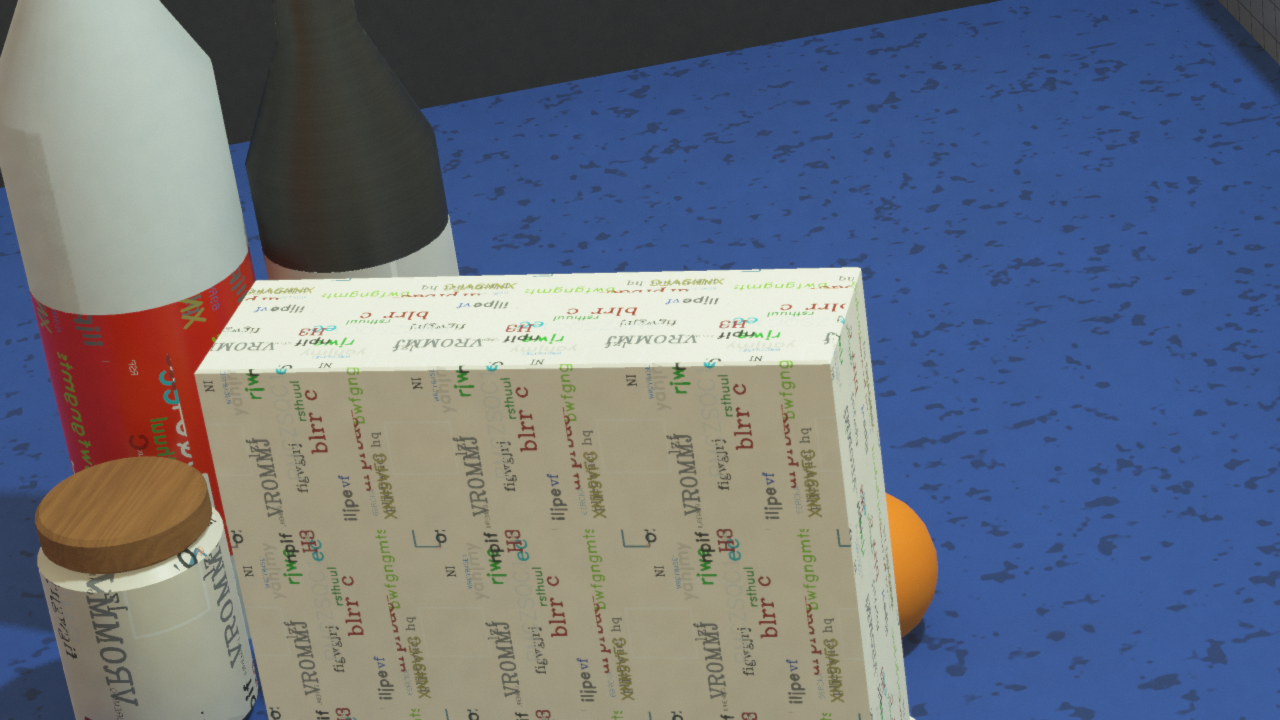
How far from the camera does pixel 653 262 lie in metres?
1.619

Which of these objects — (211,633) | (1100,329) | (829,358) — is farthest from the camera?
(1100,329)

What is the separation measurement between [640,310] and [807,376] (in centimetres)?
6.0

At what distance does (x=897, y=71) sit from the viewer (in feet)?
5.864

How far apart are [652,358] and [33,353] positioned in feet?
2.589

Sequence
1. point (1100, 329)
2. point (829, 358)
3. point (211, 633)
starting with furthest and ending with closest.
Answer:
point (1100, 329), point (211, 633), point (829, 358)

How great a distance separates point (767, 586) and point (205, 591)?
0.405 meters

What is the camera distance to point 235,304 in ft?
4.287

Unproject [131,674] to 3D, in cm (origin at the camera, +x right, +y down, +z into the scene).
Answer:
(-19.3, 11.9, 126.1)

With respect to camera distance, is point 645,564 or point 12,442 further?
point 12,442

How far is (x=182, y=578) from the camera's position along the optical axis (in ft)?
4.106

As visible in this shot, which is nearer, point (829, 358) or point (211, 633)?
point (829, 358)

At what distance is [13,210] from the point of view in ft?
4.226

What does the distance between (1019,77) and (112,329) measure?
0.638m

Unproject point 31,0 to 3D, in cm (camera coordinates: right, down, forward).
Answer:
(-22.9, -13.5, 125.4)

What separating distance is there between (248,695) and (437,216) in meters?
0.202

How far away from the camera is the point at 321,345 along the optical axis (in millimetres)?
919

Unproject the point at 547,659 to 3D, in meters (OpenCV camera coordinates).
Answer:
(-0.026, 0.084, 0.937)

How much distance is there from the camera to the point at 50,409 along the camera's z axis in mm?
1562

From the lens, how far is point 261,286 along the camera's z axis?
957 millimetres

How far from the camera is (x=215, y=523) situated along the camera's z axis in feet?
4.183

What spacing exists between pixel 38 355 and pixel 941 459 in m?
0.468
